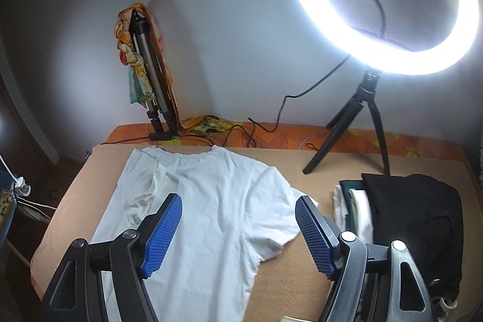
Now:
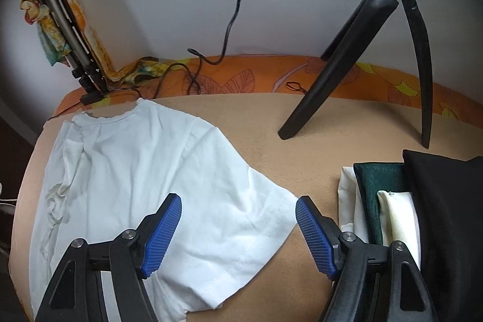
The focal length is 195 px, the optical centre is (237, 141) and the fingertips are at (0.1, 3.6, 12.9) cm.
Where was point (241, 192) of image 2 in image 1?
[288, 198]
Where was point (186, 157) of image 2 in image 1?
[255, 182]
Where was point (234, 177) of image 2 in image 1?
[284, 191]
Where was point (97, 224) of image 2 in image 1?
[192, 222]
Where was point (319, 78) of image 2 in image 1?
[325, 142]
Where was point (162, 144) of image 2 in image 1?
[238, 174]
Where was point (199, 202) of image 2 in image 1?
[267, 203]
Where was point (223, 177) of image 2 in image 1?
[279, 191]
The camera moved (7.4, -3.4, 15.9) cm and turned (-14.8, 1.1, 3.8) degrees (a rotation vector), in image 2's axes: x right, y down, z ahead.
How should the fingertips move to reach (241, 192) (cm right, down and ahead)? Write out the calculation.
Match in image 1: (288, 198)
Lens distortion: small
Corrected for the turn = (288, 198) rotated by (14.8, -1.1, -3.8) degrees = (284, 143)
Disparity in y = 143 - 192 = -49 px
Pixels from centre = 143 - 141 = 2 px
Depth = (focal length * move down - pixels from centre * move ahead) / disparity = (195 * (-3.4) - 2 * 15.9) / (-49) = (-663 - 31.8) / (-49) = -694.8 / (-49) = 14.2 cm
Right of the camera = (x - centre x) * depth / focal length = (241 - 237) * 14.2 / 195 = 0.3 cm
Down from the camera = (y - centre y) * depth / focal length = (192 - 141) * 14.2 / 195 = 3.7 cm
Offset = (right, down, depth) - fingertips = (0.3, 3.7, 14.2) - (0.1, 3.6, 12.9) = (0.2, 0.1, 1.3) cm
If I closed now, would that point be between the fingertips? maybe
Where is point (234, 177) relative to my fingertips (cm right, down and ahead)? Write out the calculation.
Match in image 1: (284, 191)
Lens distortion: too large to triangulate
Estimated depth ~ 15.0 cm
Right of the camera = (x - centre x) * depth / focal length = (234 - 237) * 15.0 / 195 = -0.2 cm
Down from the camera = (y - centre y) * depth / focal length = (177 - 141) * 15.0 / 195 = 2.8 cm
Offset = (right, down, depth) - fingertips = (-0.2, 2.8, 15.0) - (0.1, 3.6, 12.9) = (-0.3, -0.8, 2.1) cm
If I closed now, would that point be between the fingertips? no
